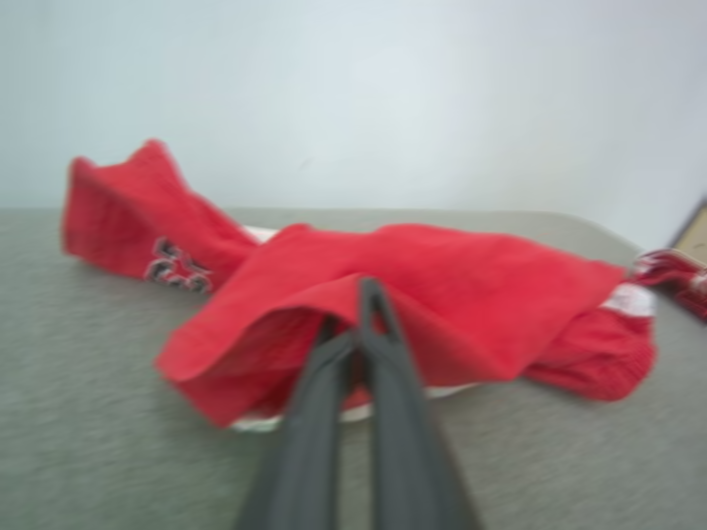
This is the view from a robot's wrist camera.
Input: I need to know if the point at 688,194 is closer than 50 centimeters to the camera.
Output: no
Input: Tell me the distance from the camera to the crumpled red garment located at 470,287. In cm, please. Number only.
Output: 17.1
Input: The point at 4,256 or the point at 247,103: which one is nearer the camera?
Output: point at 4,256
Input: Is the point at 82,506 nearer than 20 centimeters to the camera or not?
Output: yes
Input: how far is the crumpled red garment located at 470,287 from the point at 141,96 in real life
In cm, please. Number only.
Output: 38.1
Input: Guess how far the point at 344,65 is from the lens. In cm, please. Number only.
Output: 43.0
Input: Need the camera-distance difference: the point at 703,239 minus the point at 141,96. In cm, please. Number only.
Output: 58.3
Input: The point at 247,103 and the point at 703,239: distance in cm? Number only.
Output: 122.0
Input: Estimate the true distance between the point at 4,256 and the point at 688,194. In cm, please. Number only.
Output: 135.0
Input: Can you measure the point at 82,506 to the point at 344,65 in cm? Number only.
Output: 46.1
